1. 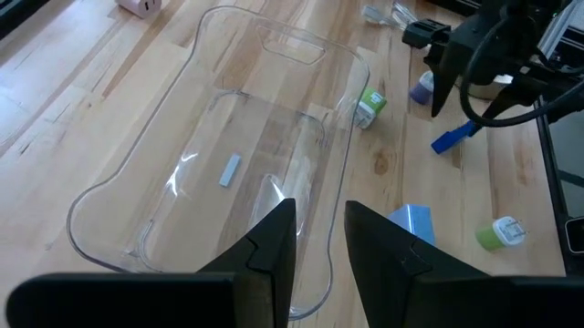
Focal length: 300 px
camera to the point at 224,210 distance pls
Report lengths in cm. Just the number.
30.5

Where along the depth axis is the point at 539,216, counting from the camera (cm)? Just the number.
38.7

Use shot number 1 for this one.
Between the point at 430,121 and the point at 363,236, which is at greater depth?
point at 430,121

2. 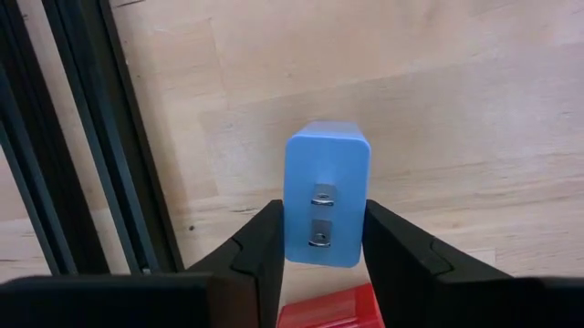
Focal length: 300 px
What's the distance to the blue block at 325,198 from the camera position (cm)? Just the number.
10.1

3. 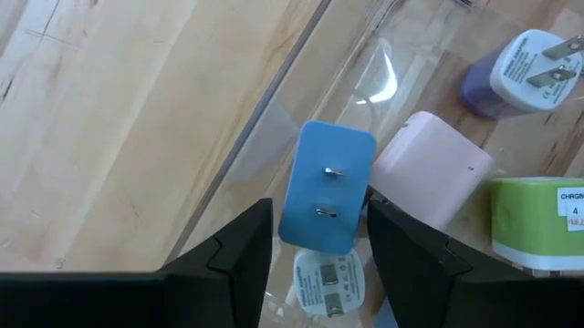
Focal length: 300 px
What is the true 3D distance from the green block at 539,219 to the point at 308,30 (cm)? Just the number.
15.0

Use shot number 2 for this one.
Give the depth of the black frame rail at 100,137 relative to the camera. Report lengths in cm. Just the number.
15.5

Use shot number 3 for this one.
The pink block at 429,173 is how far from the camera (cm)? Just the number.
13.2

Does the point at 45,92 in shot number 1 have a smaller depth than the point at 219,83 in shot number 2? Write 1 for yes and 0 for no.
0

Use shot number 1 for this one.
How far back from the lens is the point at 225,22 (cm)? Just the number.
43.6

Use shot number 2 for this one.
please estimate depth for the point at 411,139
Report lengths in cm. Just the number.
14.7

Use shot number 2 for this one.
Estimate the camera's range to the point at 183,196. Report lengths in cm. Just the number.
17.4

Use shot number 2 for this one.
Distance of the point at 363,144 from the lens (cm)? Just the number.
10.0

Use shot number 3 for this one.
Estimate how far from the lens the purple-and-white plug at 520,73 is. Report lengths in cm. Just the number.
12.5

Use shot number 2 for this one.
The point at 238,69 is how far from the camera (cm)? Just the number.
15.2

